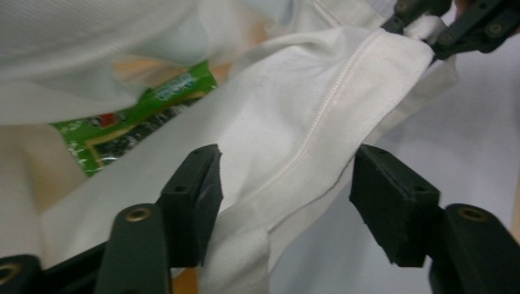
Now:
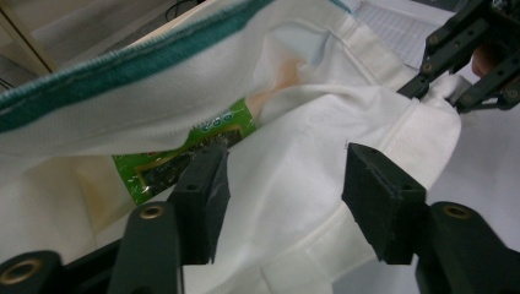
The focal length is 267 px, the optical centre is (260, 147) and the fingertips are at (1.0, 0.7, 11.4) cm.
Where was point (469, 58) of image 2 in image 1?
[449, 3]
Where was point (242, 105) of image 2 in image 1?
[205, 71]
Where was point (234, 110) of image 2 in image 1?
[197, 77]
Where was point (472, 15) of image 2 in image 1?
out of view
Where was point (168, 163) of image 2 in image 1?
[125, 135]
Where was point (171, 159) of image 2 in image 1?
[128, 132]
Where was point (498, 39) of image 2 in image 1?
out of view
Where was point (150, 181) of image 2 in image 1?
[104, 154]
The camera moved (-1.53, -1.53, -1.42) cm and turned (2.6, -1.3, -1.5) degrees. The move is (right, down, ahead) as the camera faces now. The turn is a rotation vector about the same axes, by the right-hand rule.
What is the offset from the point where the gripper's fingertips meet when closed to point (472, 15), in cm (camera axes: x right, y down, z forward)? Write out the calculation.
In image 1: out of view, so can't triangulate
Depth ≈ 18.9 cm
Right of the camera ≈ 15.2 cm
Down from the camera ≈ -9.5 cm
From the fingertips = (right, down, depth) - fingertips = (15.2, -9.5, 18.9) - (1.0, 0.7, 11.4) = (14.2, -10.2, 7.5) cm
Is that point where the fingertips would close? no
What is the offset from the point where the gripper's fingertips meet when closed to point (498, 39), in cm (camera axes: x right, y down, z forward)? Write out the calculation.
In image 1: out of view, so can't triangulate
Depth ≈ 18.7 cm
Right of the camera = (x - centre x) × depth / focal length = (498 - 260) × 18.7 / 267 = 16.7 cm
Down from the camera = (y - centre y) × depth / focal length = (39 - 147) × 18.7 / 267 = -7.6 cm
From the fingertips = (right, down, depth) - fingertips = (16.7, -7.6, 18.7) - (1.0, 0.7, 11.4) = (15.7, -8.3, 7.3) cm
Is that point where the fingertips would close? no
